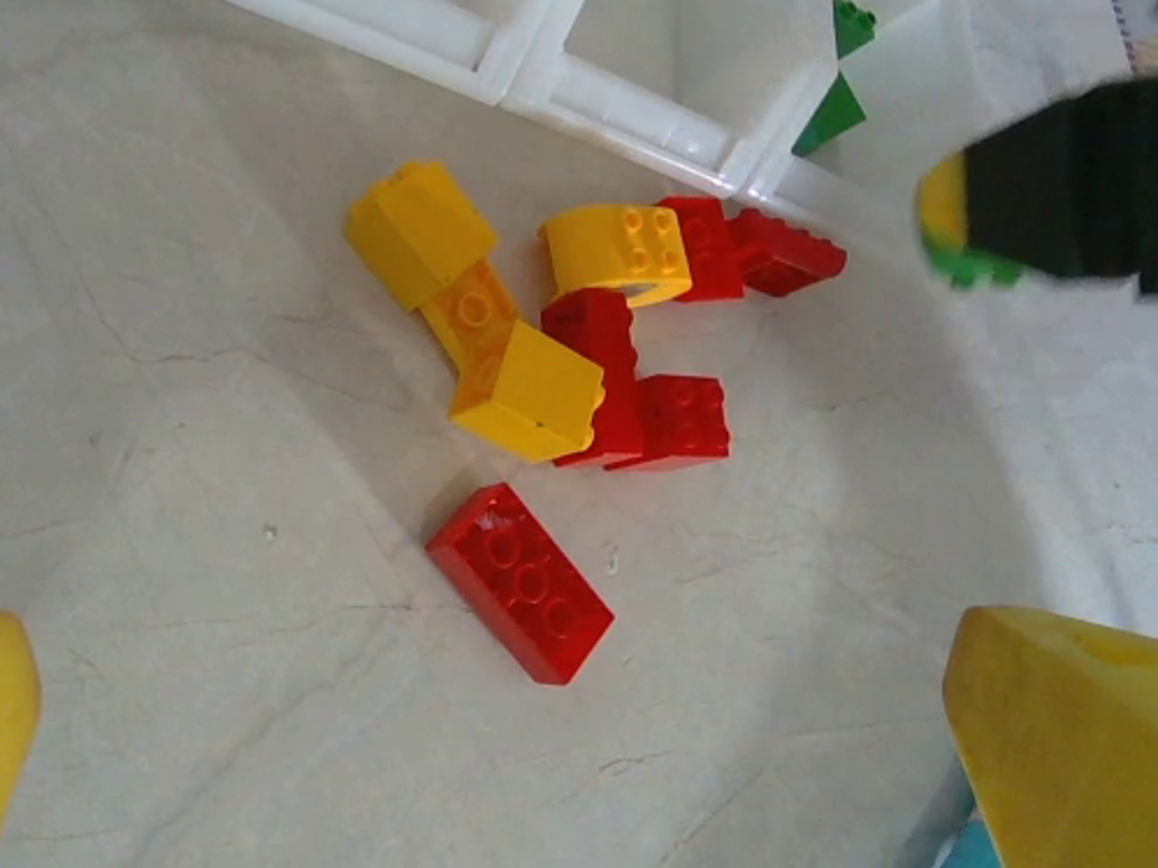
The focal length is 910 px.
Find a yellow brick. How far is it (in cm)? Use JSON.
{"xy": [604, 247], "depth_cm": 34.9}
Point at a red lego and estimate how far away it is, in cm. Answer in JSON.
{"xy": [523, 588], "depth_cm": 30.8}
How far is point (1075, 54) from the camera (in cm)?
71.0
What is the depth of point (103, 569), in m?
0.263
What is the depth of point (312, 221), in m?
0.329
